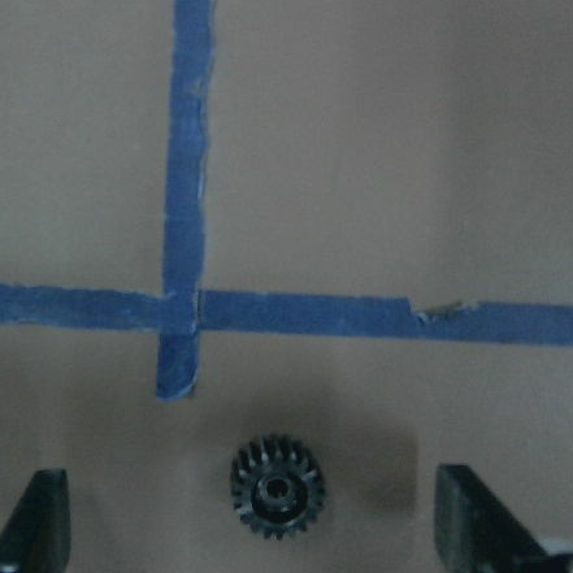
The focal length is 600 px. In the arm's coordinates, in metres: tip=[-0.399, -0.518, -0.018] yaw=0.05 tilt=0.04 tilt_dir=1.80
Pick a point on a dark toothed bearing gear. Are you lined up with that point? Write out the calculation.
Dark toothed bearing gear: pixel (278, 487)
Going straight down, the gripper lands at: (247, 479)
Gap right in the image: about 0.006 m
Gap up in the image: about 0.004 m
Image right, in the arm's axes = (cos(yaw), sin(yaw)) = (cos(0.05), sin(0.05)) = (0.999, 0.050)
Image up, in the arm's axes = (-sin(yaw), cos(yaw)) = (-0.050, 0.999)
Move = gap right * image right + gap up * image up = 0.006 * (0.999, 0.050) + 0.004 * (-0.050, 0.999) = (0.006, 0.004) m
Target = tip + move = (-0.399, -0.518) + (0.006, 0.004) = (-0.393, -0.514) m
Length of the move = sqrt(0.006^2 + 0.004^2) = 0.007 m
Lined up (within 0.02 m)? 0.007 < 0.02, so yes
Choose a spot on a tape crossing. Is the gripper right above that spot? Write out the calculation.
Tape crossing: pixel (182, 307)
Going straight down, the gripper lands at: (247, 479)
Gap right in the image: about -0.016 m
Gap up in the image: about 0.048 m
Image right, in the arm's axes = (cos(yaw), sin(yaw)) = (cos(0.05), sin(0.05)) = (0.999, 0.050)
Image up, in the arm's axes = (-sin(yaw), cos(yaw)) = (-0.050, 0.999)
Move = gap right * image right + gap up * image up = -0.016 * (0.999, 0.050) + 0.048 * (-0.050, 0.999) = (-0.018, 0.047) m
Target = tip + move = (-0.399, -0.518) + (-0.018, 0.047) = (-0.417, -0.471) m
Length of the move = sqrt((-0.018)^2 + 0.047^2) = 0.050 m
Lined up (within 0.02 m)? 0.050 >= 0.02, so no
